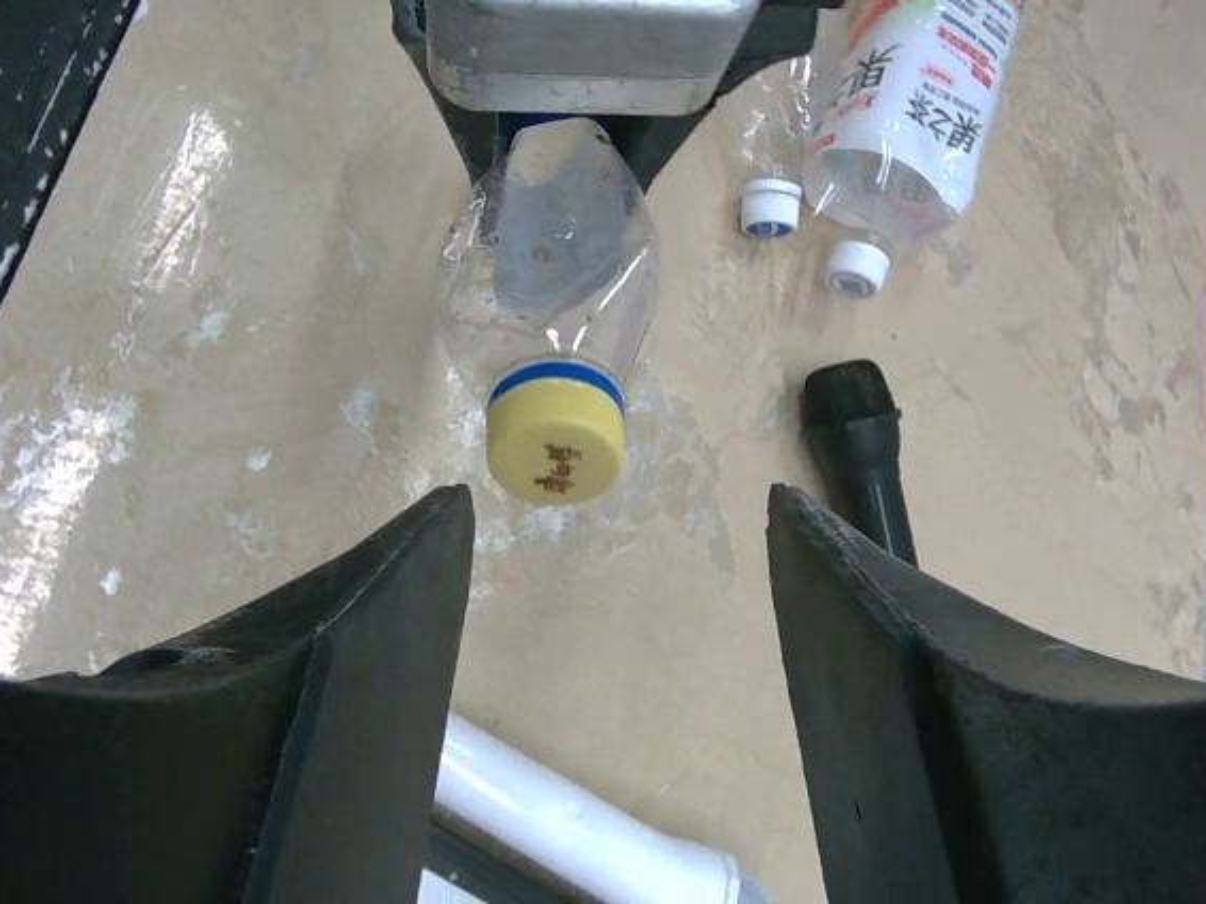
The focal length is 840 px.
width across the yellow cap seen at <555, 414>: 2.8 cm
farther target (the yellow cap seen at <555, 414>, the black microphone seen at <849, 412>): The black microphone
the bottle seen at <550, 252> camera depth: 20.0 cm
